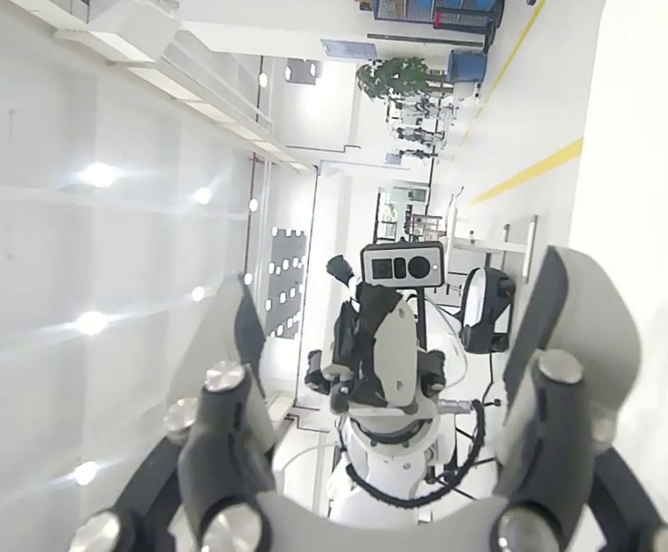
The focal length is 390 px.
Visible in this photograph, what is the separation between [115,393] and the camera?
211.76 inches

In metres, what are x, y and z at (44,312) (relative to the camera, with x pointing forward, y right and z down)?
(4.621, -3.039, 0.382)

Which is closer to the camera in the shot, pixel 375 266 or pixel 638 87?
pixel 375 266

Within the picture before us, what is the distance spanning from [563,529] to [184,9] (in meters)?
6.631

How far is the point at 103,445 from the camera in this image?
17.263 ft

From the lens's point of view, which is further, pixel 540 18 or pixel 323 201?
pixel 323 201

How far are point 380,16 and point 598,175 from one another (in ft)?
17.726

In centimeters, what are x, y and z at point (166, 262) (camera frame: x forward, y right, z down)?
(608.1, -241.2, -21.4)

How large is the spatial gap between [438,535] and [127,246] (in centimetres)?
609.9

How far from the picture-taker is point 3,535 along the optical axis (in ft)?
14.094

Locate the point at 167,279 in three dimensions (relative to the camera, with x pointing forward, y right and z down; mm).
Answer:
(6134, -2405, 31)

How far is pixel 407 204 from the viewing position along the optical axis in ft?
22.621

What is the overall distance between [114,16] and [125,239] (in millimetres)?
2756

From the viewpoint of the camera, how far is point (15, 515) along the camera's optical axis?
14.424 feet

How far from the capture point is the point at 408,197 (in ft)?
22.843

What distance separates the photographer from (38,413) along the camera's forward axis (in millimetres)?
4584

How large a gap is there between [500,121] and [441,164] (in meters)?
2.803

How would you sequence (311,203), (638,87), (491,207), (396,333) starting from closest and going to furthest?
(396,333), (638,87), (491,207), (311,203)

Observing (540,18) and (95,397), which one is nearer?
(540,18)

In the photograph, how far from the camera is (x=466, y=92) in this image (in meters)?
5.381

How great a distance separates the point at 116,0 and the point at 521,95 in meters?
5.222

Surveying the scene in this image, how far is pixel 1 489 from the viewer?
14.073 ft

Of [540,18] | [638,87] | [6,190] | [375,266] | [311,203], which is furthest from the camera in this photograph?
[311,203]
